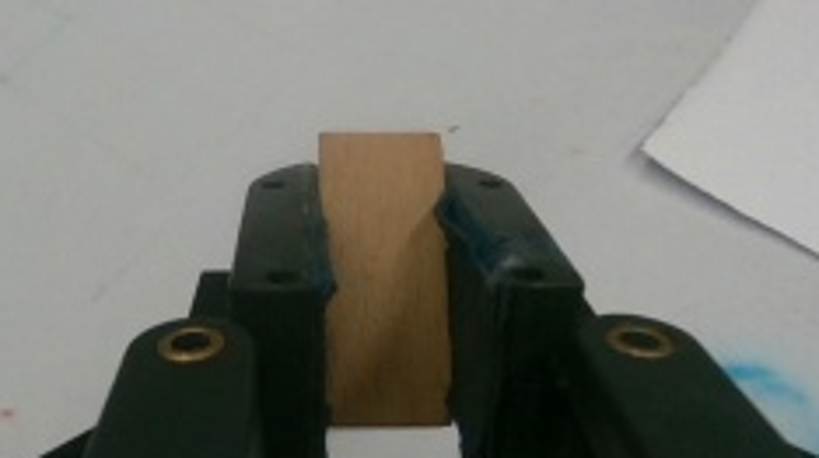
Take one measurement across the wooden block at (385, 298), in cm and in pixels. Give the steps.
Real size: about 3.9 cm
Endpoints: (380, 136), (390, 426)
Size in the image = sqrt((390 - 380)^2 + (426 - 136)^2) = 290 px
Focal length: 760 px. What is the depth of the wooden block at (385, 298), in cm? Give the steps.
Distance from the camera = focal length * real size / size in the image = 760 * 3.9 / 290 = 10.2 cm
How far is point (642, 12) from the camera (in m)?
0.226
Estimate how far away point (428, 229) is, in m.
0.102
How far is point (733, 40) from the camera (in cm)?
21.8
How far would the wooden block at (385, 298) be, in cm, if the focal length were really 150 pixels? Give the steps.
Distance from the camera = focal length * real size / size in the image = 150 * 3.9 / 290 = 2.0 cm
